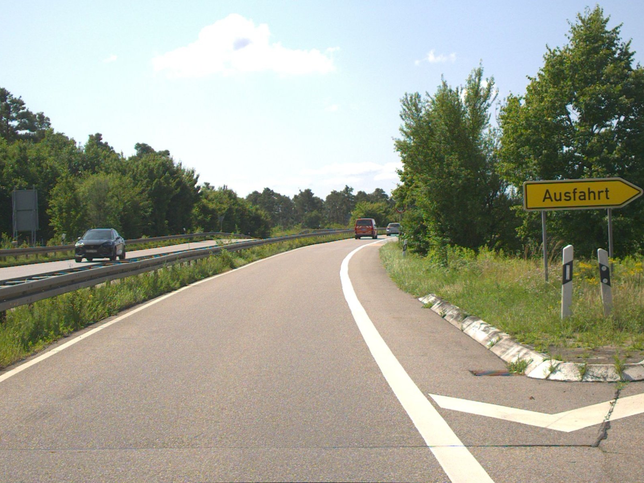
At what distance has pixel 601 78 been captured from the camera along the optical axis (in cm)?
3425

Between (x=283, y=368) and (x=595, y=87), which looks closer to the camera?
(x=283, y=368)

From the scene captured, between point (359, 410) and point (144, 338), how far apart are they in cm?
817

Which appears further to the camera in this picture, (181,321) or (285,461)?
(181,321)

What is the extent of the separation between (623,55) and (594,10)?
4.58 ft

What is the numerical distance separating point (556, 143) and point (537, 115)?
83 cm

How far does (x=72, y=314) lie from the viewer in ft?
69.1

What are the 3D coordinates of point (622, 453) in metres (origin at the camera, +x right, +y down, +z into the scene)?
(2.06, 1.44, 9.47)

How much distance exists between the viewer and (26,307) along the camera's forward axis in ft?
57.2

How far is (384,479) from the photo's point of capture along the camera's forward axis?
28.2 feet

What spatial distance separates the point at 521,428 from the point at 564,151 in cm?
2395

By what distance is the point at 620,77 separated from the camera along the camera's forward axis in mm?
33718

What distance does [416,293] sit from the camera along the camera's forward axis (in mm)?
30182

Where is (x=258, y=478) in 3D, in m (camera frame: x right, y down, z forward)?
(-0.40, 1.48, 8.65)

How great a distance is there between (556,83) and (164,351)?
1979 centimetres

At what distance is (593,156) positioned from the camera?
111 ft

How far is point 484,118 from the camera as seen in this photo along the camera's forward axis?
45248 mm

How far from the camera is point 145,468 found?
8886 millimetres

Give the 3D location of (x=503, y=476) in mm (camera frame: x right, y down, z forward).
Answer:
(1127, 1450, 8579)

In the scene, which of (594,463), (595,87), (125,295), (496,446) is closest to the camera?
(594,463)

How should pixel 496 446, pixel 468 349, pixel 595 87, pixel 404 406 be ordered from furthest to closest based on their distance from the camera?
pixel 595 87 → pixel 468 349 → pixel 404 406 → pixel 496 446

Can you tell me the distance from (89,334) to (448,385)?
8163 mm

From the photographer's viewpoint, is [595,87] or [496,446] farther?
[595,87]
